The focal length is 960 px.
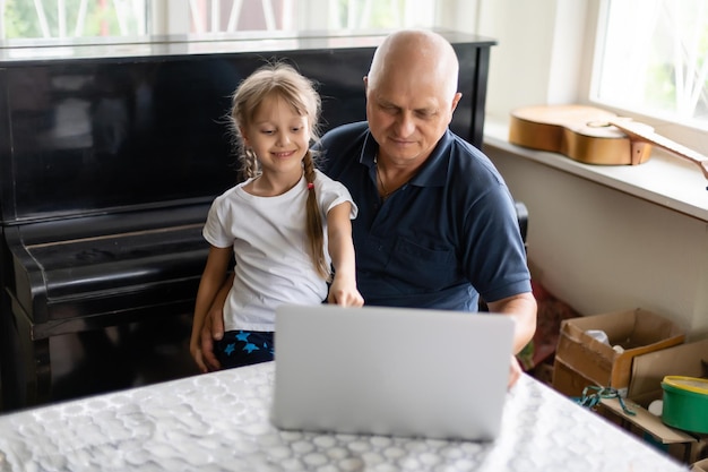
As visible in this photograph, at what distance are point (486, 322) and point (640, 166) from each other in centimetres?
189

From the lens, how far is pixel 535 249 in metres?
3.48

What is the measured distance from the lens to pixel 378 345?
4.66ft

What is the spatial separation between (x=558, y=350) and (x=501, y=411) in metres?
1.57

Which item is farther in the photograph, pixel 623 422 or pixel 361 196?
pixel 623 422

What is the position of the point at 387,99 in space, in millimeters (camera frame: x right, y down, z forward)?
(70, -289, 2020)

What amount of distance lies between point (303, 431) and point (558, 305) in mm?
1973

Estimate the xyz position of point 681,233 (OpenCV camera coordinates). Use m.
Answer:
(0.99, -0.01, 2.88)

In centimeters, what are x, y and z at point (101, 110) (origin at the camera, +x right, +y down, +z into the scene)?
(-66, -33, 250)

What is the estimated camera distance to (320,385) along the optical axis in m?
1.47

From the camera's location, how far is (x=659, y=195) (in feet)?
9.27

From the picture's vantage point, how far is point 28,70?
7.84 feet

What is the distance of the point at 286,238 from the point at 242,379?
1.74 feet

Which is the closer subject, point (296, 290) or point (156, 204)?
point (296, 290)

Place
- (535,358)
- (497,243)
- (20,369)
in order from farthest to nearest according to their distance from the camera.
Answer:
(535,358) → (20,369) → (497,243)

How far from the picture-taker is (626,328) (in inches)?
118

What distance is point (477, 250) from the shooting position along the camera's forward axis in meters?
2.05

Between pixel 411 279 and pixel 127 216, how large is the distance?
0.87m

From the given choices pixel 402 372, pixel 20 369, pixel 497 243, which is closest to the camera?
pixel 402 372

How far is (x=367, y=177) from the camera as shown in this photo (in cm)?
220

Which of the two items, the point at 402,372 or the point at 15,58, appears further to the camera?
the point at 15,58

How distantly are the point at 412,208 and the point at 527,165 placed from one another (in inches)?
56.5

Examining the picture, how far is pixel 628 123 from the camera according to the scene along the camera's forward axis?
3.12m
